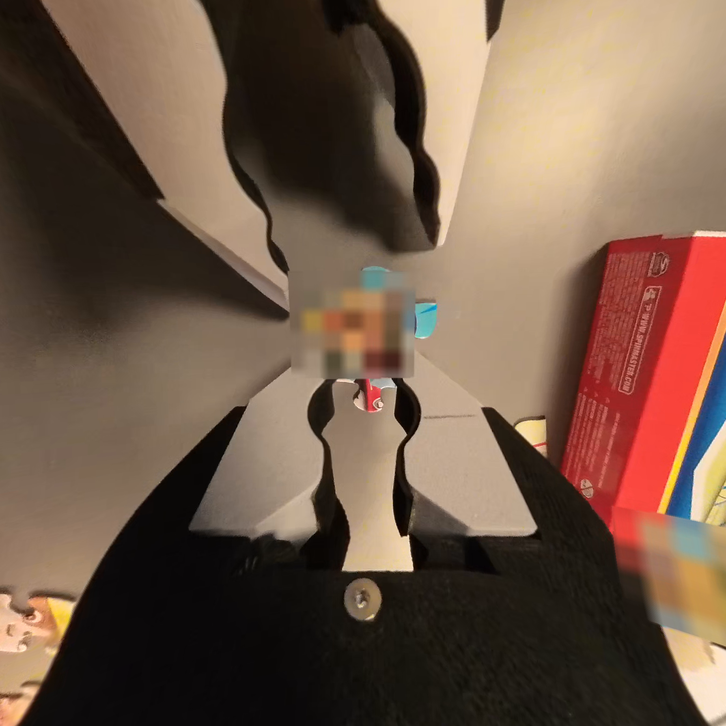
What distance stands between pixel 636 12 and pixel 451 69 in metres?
0.106

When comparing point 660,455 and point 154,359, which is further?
point 154,359

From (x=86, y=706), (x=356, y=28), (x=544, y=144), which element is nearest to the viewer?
(x=86, y=706)

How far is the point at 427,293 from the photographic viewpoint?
0.151m

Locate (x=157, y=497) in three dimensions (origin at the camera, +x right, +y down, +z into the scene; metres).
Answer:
(-0.044, 0.029, 0.070)

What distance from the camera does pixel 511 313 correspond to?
155 mm

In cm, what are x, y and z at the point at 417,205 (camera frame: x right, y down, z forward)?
(2.1, -5.9, 12.5)

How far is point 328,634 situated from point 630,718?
38mm

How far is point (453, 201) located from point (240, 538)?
0.394ft

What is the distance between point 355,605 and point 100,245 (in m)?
0.169

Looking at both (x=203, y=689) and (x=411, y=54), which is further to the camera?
(x=411, y=54)

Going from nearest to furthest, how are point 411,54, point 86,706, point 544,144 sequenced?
point 86,706 < point 411,54 < point 544,144

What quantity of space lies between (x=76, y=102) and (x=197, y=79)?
0.91 inches

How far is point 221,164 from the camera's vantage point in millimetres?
82

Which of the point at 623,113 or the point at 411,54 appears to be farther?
the point at 623,113

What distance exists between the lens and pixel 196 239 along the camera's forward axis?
0.143 m

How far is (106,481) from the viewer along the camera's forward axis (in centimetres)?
17.1

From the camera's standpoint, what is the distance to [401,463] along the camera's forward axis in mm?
77

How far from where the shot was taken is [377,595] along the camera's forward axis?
1.97 inches

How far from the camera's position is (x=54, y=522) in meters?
0.176

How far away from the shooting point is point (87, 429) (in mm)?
164

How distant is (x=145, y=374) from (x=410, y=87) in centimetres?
15.6

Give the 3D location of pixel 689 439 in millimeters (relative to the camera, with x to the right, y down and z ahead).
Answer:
(132, 31, 129)
